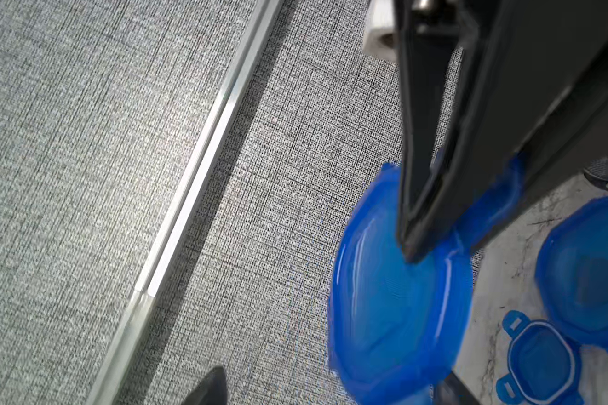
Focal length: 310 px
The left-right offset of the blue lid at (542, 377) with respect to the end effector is 23 centimeters right.
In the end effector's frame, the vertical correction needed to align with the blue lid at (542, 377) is 21 centimeters down.
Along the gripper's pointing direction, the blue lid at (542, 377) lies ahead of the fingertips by 15 centimeters.
